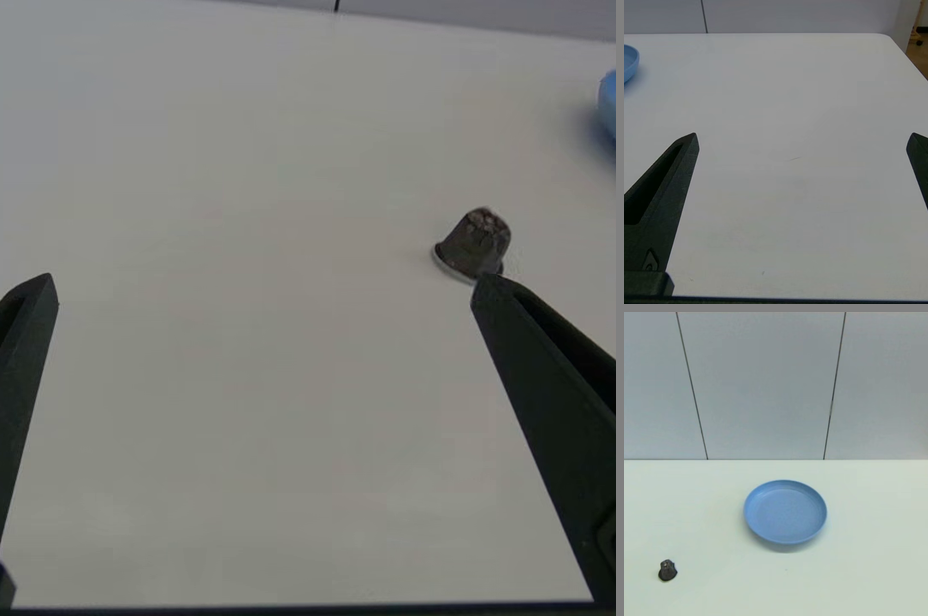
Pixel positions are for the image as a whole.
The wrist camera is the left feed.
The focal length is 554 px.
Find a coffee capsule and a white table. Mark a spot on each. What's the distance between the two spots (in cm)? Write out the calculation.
Coffee capsule: pixel (476, 244), depth ≈ 26.6 cm
White table: pixel (204, 155), depth ≈ 34.3 cm
Difference across the image ≈ 15.0 cm
Depth difference = 34.3 − 26.6 = 7.7 cm
Distance = √(difference across the image² + depth difference²) = √(15.0² + 7.7²) = 16.9 cm
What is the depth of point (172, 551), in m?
0.170
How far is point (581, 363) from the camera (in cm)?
9.1
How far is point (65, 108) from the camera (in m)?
0.373
